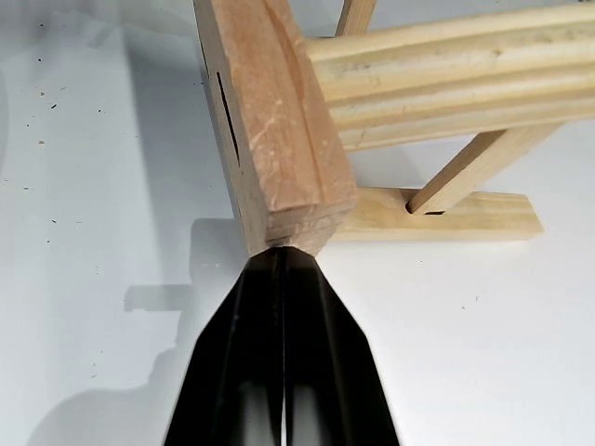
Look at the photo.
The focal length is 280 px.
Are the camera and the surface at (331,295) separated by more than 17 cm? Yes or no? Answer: no
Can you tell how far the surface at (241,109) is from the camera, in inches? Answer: 3.2
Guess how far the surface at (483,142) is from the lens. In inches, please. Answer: 5.6
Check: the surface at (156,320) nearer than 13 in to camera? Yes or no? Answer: yes
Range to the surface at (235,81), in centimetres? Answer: 8.4
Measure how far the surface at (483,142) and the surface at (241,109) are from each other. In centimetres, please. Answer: 12.8
